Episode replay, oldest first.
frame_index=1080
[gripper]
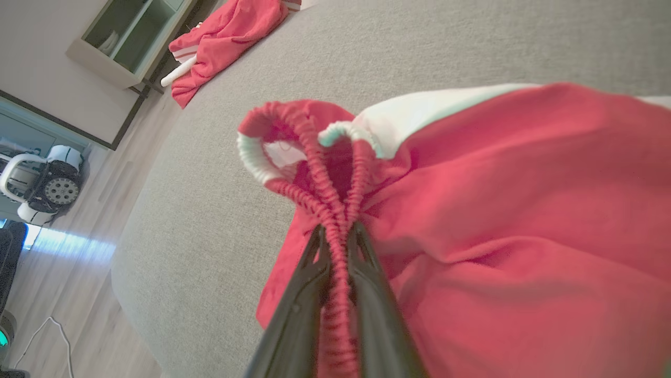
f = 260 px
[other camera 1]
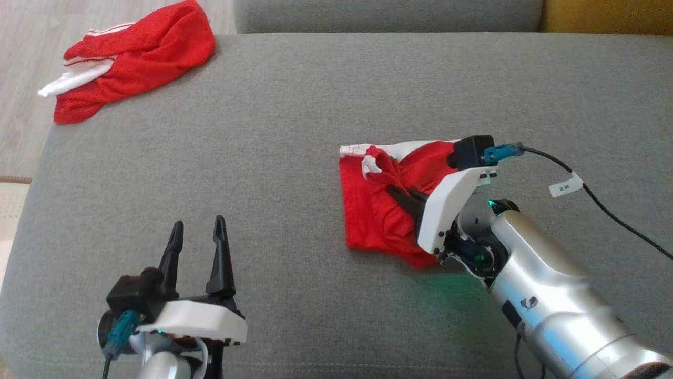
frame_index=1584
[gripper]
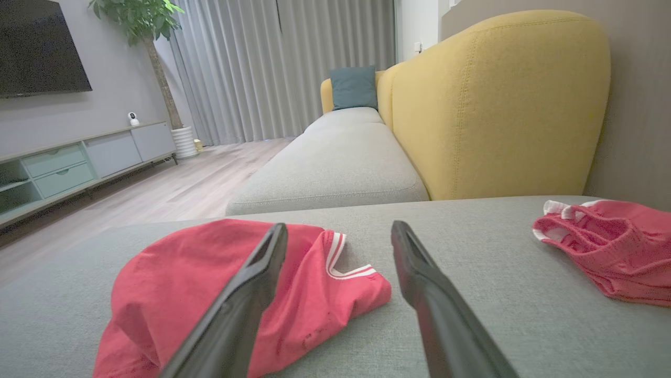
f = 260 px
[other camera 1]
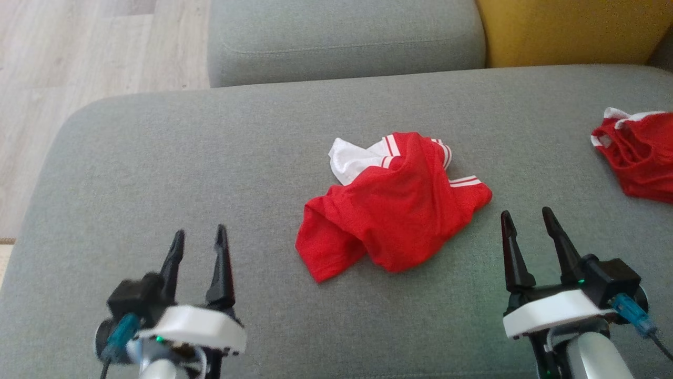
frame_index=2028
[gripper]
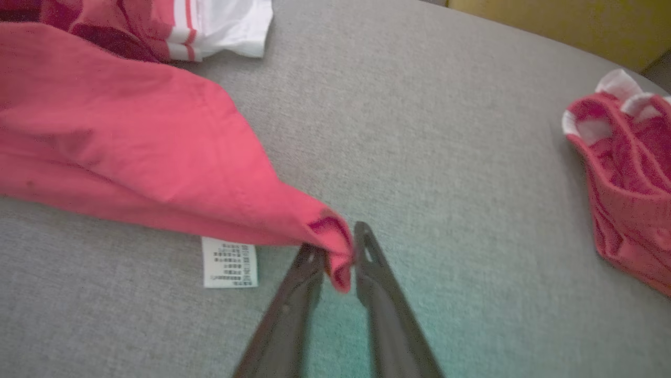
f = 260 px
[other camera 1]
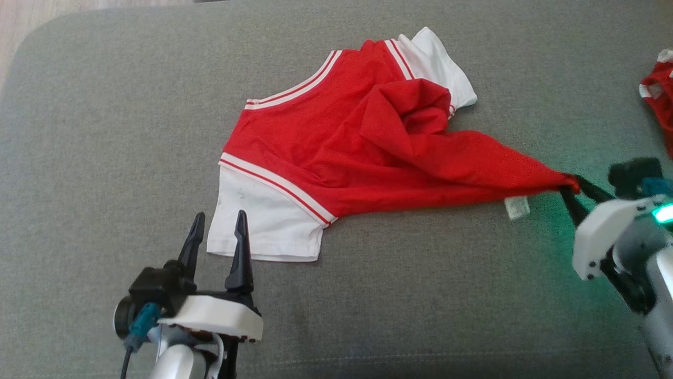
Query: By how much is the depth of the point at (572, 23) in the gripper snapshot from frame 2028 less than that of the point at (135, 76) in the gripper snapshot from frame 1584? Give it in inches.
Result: 101.6 in
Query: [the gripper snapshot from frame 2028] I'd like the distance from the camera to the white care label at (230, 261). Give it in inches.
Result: 5.0 in
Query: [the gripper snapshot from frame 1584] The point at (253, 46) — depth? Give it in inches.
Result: 132.5 in
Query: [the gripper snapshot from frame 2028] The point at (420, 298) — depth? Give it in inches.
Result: 5.1 in
